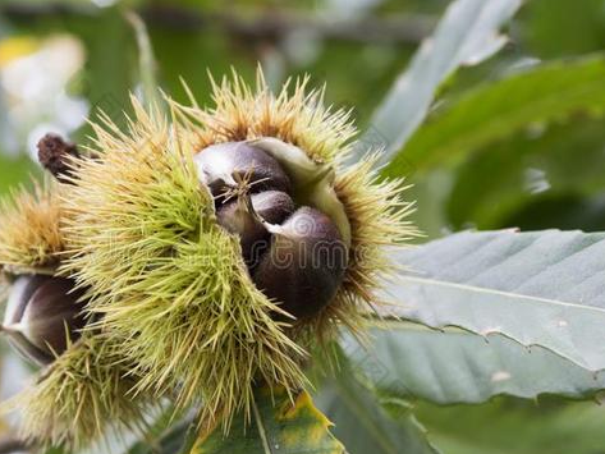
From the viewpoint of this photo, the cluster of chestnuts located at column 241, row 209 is 32.7 cm away.
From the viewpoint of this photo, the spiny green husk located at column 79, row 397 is 35.0 cm away.
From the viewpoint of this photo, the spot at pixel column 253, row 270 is 33.1 cm away.
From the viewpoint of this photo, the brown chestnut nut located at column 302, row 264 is 32.6 cm away.
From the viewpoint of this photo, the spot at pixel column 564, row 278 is 34.3 cm away.
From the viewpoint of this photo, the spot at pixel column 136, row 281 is 33.2 cm away.
